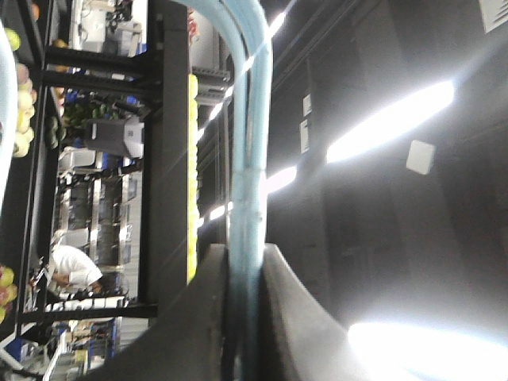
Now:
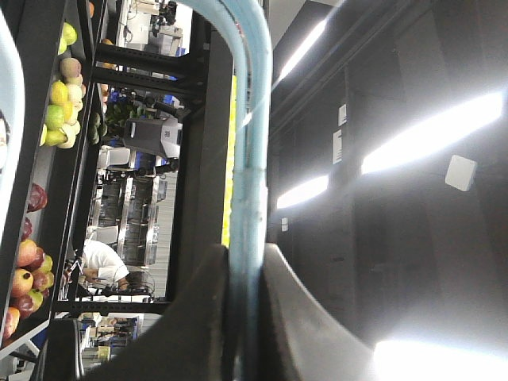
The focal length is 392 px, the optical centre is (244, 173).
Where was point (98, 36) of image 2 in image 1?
[46, 39]
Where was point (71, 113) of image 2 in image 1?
[22, 121]
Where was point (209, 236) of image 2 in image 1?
[176, 235]
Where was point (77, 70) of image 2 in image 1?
[25, 76]
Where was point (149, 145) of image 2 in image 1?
[112, 146]
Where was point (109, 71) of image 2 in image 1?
[61, 74]
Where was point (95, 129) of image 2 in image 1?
[53, 133]
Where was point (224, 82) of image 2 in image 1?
[180, 81]
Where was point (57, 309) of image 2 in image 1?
[24, 321]
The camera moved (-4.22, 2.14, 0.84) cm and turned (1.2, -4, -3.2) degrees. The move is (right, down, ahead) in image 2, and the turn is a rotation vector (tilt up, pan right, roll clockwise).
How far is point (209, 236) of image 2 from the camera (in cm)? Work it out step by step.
In image 1: (176, 235)
Lens distortion: small
Corrected for the turn = (176, 235) rotated by (-1.2, 4, 3.2) degrees = (200, 240)
Shift in x = 200 - 209 = -9 px, too small to triangulate
Depth by eye ≈ 146.8 cm
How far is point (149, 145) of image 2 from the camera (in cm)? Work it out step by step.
In image 1: (112, 146)
Lens distortion: small
Corrected for the turn = (112, 146) rotated by (-1.2, 4, 3.2) degrees = (143, 148)
Shift in x = 143 - 149 = -6 px, too small to triangulate
Depth by eye ≈ 302.6 cm
